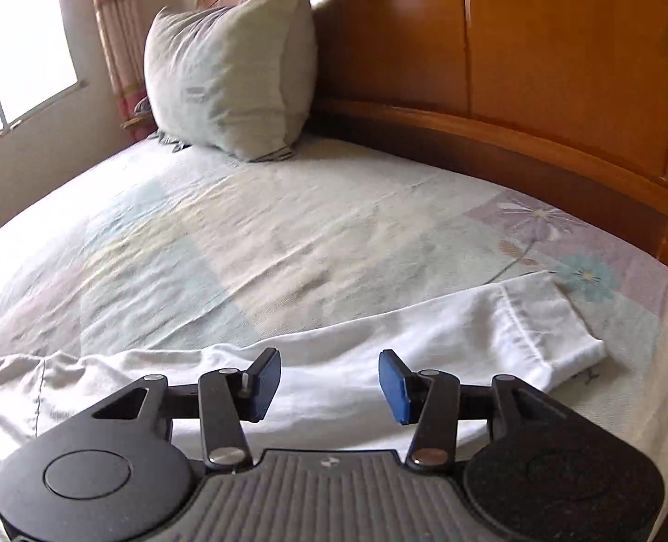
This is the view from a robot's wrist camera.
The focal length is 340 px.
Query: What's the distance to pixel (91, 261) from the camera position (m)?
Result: Close to 0.394 m.
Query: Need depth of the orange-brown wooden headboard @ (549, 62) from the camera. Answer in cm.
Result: 25.6 cm from the camera.
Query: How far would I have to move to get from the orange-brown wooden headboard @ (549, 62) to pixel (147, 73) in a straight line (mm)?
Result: About 887 mm.
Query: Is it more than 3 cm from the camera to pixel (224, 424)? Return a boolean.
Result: true
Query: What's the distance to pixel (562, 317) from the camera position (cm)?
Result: About 19.6 cm.
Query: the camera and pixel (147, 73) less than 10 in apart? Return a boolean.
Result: false
